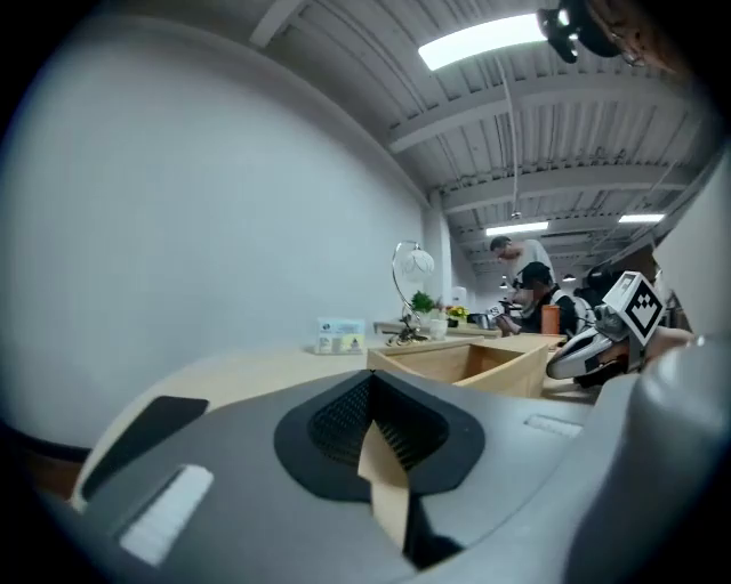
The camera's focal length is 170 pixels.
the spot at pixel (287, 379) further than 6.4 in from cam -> yes
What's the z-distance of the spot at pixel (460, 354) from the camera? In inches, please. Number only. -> 9.7
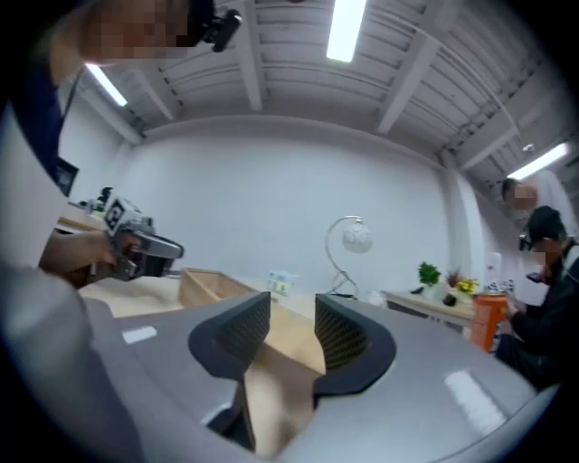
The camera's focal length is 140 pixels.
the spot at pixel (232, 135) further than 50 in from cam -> yes
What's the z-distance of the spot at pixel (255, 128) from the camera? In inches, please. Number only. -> 60.6
